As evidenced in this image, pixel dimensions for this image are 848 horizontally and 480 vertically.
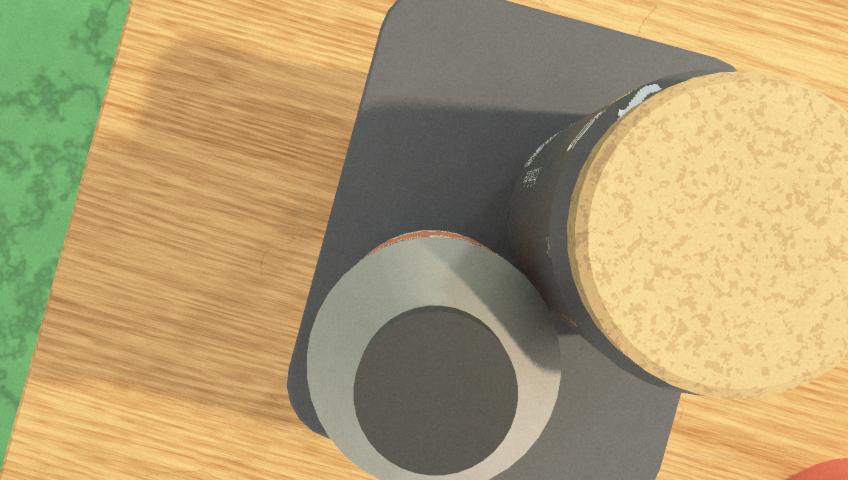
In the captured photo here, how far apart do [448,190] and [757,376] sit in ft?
0.48

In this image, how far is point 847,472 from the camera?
1.737 feet

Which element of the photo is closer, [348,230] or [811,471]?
[348,230]

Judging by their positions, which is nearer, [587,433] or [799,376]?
[799,376]

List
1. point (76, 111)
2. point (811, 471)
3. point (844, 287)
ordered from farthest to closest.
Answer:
point (76, 111) > point (811, 471) > point (844, 287)

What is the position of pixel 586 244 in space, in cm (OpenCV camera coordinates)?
(2.8, 0.1, 19.8)

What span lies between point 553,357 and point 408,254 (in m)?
0.04

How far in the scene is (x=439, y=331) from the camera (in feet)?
0.69

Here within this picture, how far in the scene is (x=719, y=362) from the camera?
7.79 inches

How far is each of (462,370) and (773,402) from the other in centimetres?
38.4

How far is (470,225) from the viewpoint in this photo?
0.33 metres

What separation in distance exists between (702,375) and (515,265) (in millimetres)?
137

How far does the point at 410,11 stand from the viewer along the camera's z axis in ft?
1.08

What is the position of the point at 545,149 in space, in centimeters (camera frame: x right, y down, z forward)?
(3.1, -2.3, 29.0)

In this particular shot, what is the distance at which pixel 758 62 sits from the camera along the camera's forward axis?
548mm

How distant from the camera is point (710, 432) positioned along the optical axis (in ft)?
1.82

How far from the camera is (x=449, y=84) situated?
13.01 inches

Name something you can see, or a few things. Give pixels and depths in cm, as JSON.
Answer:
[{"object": "jar", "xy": [696, 232], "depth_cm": 19.7}]
